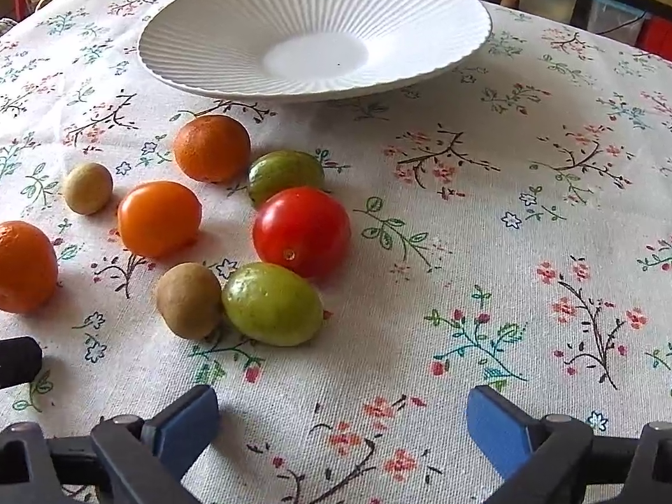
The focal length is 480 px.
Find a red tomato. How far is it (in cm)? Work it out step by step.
Location: (301, 231)
Edges: (257, 211), (348, 248)
Size in the image = √((348 - 257)² + (248 - 211)²) = 98 px
Real size ≈ 3.7 cm
Depth = focal length × real size / size in the image = 480 × 3.7 / 98 = 18.1 cm
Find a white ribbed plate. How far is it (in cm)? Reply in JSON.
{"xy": [409, 0], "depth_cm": 28.7}
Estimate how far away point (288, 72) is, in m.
0.271
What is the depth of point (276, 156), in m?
0.194
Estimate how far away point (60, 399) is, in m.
0.159
